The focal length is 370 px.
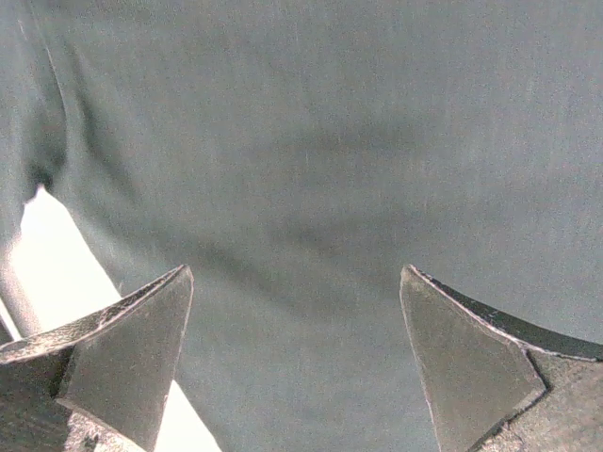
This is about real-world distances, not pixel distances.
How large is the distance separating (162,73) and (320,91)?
0.235ft

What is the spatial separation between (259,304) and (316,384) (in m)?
0.071

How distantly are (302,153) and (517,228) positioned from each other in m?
0.136

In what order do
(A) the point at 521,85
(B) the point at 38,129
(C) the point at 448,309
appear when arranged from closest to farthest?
(C) the point at 448,309
(B) the point at 38,129
(A) the point at 521,85

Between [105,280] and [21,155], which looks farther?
[105,280]

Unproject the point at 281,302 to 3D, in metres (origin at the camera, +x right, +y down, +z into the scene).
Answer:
(-0.011, 0.043, 0.211)

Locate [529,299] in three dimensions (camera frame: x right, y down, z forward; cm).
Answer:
(14.9, 4.7, 23.6)

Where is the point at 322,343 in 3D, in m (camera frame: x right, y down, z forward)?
(0.014, 0.071, 0.225)

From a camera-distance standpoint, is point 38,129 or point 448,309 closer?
point 448,309

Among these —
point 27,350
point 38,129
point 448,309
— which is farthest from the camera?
point 38,129

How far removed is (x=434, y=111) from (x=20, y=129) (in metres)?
0.194

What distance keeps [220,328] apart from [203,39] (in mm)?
149

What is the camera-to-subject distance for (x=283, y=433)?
248mm

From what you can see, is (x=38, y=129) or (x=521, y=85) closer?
(x=38, y=129)

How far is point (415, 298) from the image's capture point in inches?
5.14

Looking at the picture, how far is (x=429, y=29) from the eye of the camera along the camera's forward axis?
0.555ft

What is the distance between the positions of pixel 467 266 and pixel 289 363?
123 mm

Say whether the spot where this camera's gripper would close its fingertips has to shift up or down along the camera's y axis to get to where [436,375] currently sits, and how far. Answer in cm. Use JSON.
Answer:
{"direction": "down", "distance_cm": 2.5}

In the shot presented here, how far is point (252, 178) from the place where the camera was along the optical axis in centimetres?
18.4

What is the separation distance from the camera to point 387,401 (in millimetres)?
250

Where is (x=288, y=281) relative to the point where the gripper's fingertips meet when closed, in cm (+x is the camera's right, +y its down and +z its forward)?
(-0.4, 1.0, 5.7)

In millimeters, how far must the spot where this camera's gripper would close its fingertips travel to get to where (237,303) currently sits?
71

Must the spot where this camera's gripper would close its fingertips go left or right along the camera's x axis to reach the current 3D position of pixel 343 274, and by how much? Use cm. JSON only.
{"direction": "right", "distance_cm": 2.7}

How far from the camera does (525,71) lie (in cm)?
18.3

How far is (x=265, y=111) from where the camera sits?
174 millimetres

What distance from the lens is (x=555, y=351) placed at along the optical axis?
2.62 inches

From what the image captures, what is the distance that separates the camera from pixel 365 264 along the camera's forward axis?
209 millimetres
